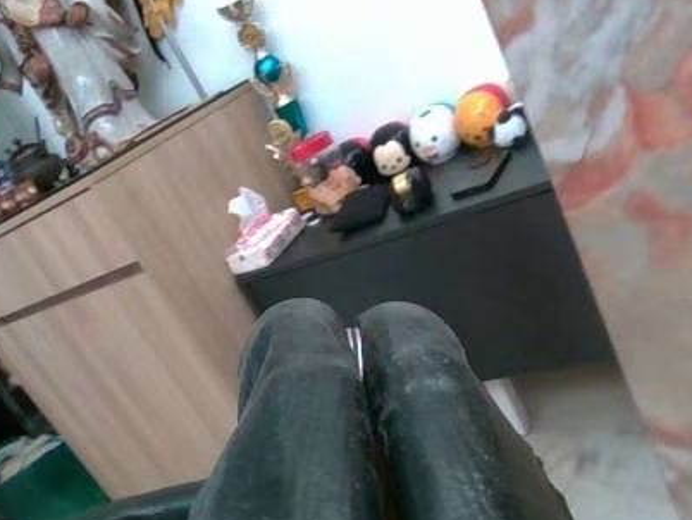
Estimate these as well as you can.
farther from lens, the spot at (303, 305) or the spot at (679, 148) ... The spot at (679, 148).
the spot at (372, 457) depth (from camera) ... 6.4cm.
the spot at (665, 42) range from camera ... 36.2cm.
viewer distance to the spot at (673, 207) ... 39.4cm.
